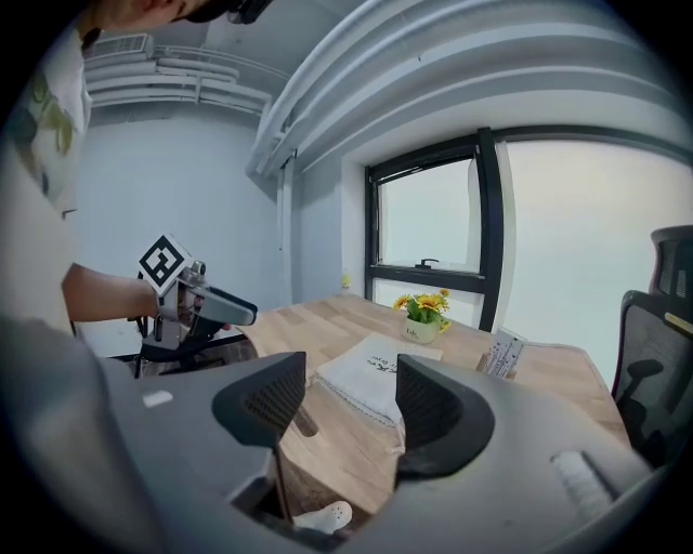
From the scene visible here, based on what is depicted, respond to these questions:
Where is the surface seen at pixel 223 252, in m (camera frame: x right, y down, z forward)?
(-1.344, -0.225, 1.495)

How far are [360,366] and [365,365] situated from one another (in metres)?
0.01

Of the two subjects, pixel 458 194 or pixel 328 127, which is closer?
pixel 458 194

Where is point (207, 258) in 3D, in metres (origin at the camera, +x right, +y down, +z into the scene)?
(-1.482, -0.163, 1.393)

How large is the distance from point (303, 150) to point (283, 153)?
0.642ft

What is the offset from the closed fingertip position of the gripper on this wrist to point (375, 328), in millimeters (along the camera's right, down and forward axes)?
(117, 178, 558)

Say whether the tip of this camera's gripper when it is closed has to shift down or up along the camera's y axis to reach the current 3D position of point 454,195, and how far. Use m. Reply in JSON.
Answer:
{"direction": "up", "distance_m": 0.544}

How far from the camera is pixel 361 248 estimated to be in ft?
4.34

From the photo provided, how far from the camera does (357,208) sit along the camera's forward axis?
1260 mm

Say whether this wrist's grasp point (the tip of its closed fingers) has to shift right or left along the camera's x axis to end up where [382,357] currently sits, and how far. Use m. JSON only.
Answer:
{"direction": "right", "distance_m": 0.107}

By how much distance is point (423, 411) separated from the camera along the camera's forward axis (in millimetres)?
61

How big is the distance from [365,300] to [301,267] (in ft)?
3.19

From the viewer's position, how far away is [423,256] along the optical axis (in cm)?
109.1

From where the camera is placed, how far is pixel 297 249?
176.2cm

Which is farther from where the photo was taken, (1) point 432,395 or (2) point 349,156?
(2) point 349,156

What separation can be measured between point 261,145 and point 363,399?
1.76 metres

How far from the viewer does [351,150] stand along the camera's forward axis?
103.1 centimetres

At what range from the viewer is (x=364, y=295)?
1.40m

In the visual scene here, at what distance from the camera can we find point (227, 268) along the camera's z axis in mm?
1539

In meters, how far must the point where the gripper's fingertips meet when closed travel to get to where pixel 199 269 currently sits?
0.26

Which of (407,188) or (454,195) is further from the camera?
(407,188)

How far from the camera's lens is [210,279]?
1429mm

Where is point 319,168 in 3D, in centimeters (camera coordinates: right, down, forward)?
(-27.1, -98.0, 135.3)

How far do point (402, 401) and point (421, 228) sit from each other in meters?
1.17

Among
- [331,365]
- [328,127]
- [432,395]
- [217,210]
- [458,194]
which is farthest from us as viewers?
[217,210]

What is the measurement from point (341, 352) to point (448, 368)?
1.606ft

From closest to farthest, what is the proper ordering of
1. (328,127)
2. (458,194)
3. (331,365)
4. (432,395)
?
(432,395) < (331,365) < (458,194) < (328,127)
